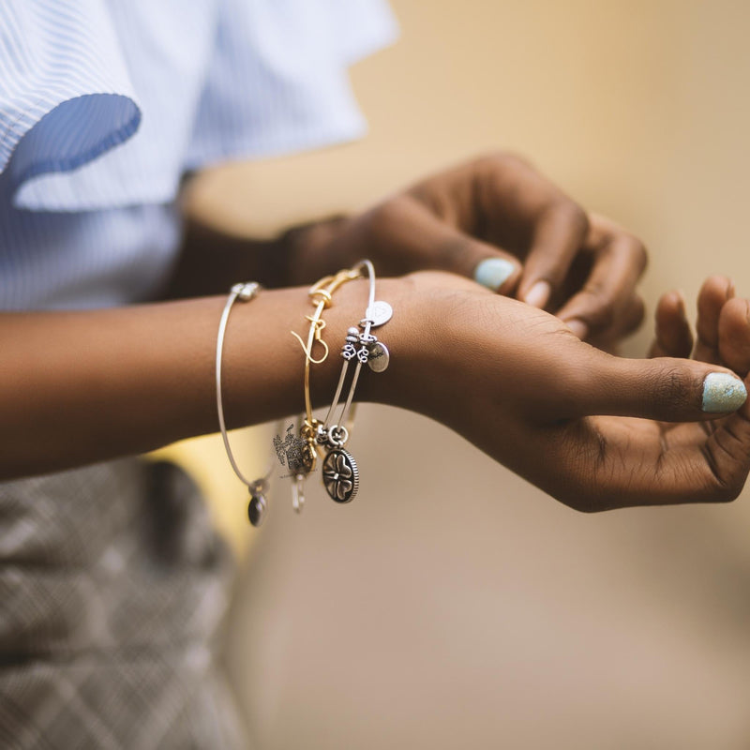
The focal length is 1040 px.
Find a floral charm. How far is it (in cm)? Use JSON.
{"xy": [340, 475], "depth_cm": 32.5}
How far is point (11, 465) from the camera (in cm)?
33.0
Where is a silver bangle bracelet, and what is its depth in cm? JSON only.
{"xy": [256, 484], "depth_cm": 35.1}
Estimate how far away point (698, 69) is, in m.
0.518
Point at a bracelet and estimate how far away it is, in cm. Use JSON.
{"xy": [313, 337], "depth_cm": 32.7}
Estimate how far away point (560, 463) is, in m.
0.304
